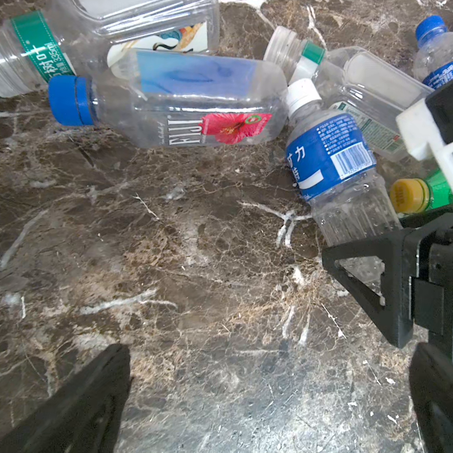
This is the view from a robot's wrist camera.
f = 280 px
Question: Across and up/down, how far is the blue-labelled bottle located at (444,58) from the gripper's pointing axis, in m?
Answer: Go 0.197 metres right and 0.080 metres up.

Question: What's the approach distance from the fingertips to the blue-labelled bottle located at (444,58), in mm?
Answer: About 278 millimetres along the axis.

